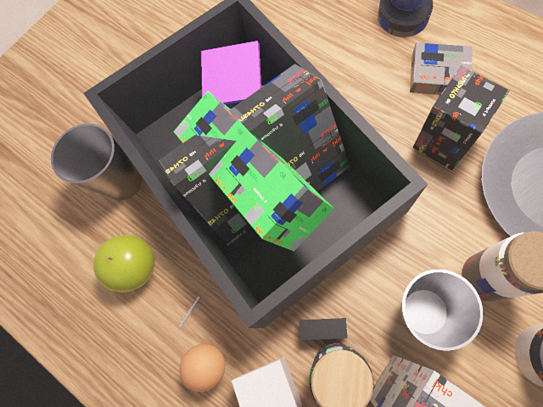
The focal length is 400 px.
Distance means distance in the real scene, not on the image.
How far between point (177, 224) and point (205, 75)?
22.2cm

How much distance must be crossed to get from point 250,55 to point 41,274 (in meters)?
0.439

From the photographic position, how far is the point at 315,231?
57.7cm

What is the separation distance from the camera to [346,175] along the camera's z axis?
23.48 inches

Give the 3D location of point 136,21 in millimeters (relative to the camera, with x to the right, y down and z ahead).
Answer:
(-241, -325, 734)

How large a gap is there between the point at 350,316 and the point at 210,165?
276mm

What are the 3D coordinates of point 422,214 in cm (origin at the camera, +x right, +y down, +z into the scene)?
(21.8, 1.6, 56.7)

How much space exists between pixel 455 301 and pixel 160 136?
496mm

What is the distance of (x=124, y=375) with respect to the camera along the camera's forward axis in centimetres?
55.5

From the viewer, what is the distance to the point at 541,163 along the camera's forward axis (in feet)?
1.848

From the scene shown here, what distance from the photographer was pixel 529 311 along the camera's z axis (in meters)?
0.512

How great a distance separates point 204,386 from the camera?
0.494 metres

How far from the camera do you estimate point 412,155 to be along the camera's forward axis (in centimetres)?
59.6

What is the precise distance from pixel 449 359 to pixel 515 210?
226 millimetres

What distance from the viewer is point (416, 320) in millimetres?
523

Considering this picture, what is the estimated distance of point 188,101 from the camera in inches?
26.30

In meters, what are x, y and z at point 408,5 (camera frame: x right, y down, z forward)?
(0.214, -0.310, 0.617)

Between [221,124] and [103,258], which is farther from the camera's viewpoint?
[103,258]

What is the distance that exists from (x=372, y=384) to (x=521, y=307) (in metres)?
0.271
